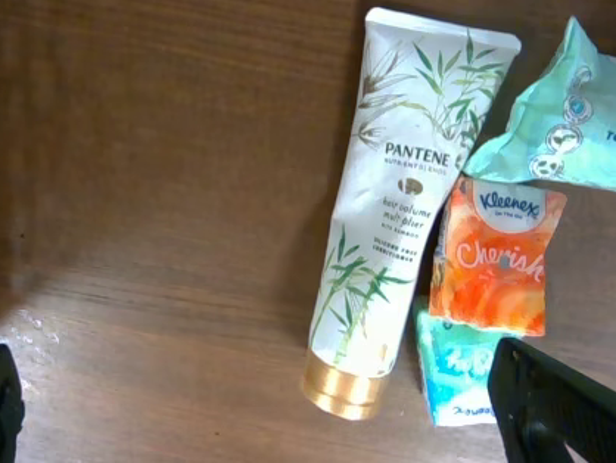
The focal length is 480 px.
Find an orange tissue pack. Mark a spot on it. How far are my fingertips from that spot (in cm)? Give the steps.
Where the fingertips would meet: pixel (253, 368), depth ≈ 9.5 cm
Orange tissue pack: pixel (500, 221), depth ≈ 23.8 cm
Ahead = object depth − fingertip depth = 23.8 − 9.5 = 14.3 cm
Right of the fingertips ≈ 12.2 cm
Down from the fingertips ≈ -2.2 cm
Total distance = √(ahead² + right² + down²) = √(14.3² + 12.2² + (-2.2)²) = 18.9 cm
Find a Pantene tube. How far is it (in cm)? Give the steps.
Location: (435, 65)
Edges: (366, 417), (445, 22)
Size in pixels = √((445 − 366)² + (417 − 22)²) = 403 px
Real size ≈ 21.2 cm
Distance from the camera = focal length × real size / size in pixels = 480 × 21.2 / 403 = 25.3 cm
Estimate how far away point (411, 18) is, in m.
0.24
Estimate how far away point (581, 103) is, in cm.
21.0
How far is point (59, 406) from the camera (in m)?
0.34
